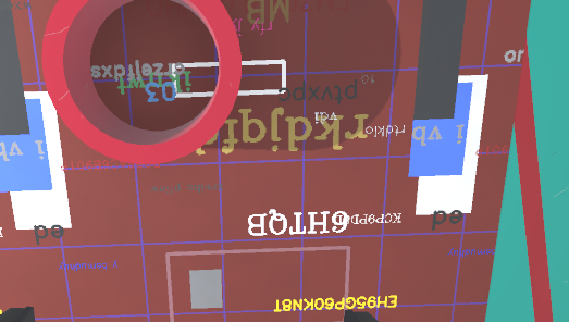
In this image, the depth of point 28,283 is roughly 10.4 inches.
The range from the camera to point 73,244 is 10.4 inches.
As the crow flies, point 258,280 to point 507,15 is 8.6 inches.
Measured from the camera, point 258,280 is 11.4 inches away.
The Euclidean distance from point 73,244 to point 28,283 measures 1.7 inches.
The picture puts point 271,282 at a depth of 11.5 inches.
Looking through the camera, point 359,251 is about 11.7 inches away.
